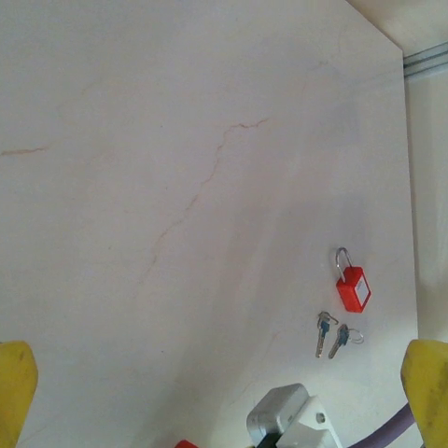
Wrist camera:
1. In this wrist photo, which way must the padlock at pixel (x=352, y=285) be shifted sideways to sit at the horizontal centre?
left
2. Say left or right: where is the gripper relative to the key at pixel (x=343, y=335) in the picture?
left
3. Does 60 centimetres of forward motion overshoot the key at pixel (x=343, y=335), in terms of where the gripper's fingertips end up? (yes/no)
yes
